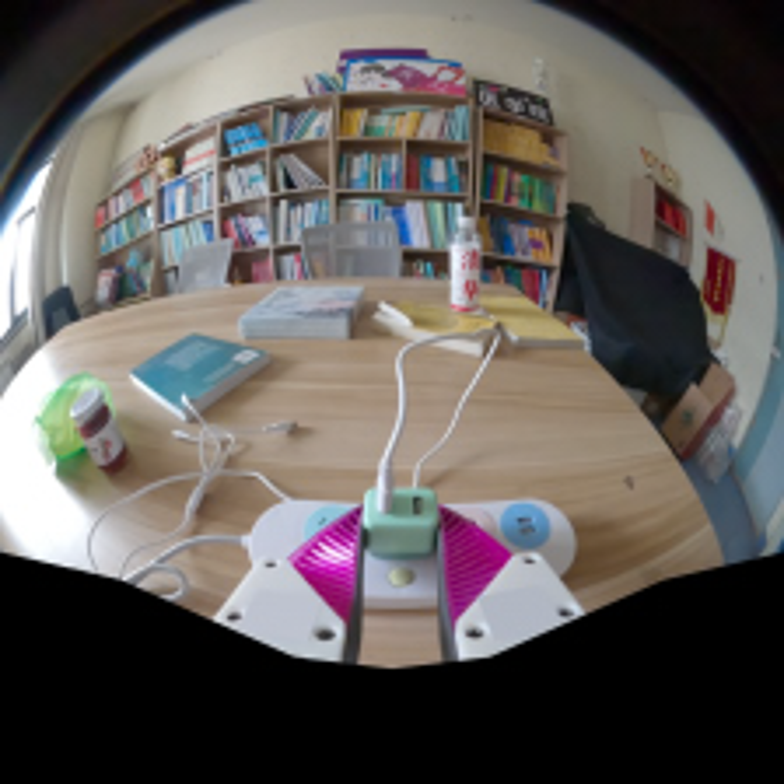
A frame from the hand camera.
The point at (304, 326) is 2.7 cm above the table.
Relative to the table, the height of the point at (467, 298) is 5.4 cm.
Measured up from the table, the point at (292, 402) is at 0.0 cm.
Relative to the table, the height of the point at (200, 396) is 1.9 cm.
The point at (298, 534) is 3.2 cm above the table.
